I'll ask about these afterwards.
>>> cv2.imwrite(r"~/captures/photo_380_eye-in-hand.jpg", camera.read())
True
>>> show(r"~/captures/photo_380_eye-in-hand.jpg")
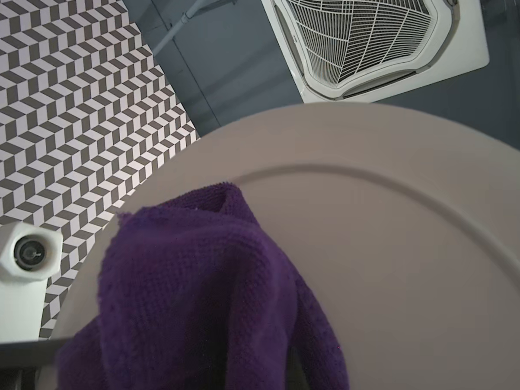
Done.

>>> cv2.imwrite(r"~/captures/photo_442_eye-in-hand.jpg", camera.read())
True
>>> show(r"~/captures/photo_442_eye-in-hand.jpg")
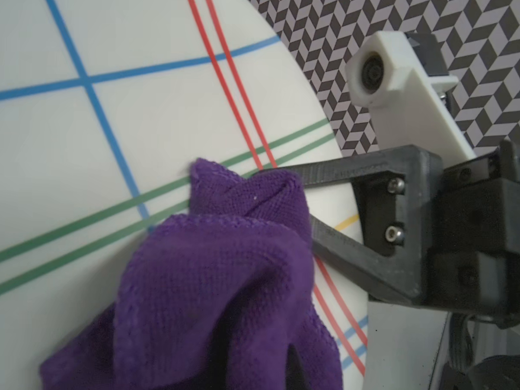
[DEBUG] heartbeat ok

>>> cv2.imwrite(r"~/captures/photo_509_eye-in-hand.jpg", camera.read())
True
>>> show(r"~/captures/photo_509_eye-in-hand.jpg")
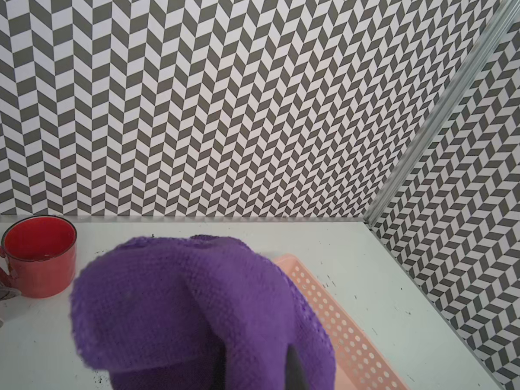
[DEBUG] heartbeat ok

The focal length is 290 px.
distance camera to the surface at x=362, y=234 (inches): 37.4
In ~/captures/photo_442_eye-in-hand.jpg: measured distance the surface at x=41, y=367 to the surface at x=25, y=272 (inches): 0.9
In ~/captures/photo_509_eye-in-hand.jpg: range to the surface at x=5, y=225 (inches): 19.4
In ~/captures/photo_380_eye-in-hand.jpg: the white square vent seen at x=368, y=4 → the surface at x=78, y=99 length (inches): 36.0
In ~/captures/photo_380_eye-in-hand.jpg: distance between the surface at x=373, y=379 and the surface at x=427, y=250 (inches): 1.8
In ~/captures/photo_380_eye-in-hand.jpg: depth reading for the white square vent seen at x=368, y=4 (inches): 37.5
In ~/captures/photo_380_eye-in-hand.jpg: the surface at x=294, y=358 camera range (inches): 3.2
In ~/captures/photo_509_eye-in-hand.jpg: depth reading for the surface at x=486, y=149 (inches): 29.3
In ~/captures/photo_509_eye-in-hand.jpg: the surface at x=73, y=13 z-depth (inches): 14.7
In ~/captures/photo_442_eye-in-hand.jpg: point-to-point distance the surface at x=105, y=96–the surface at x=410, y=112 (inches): 5.6
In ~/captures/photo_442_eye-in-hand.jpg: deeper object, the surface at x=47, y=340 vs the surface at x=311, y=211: surface at x=311, y=211
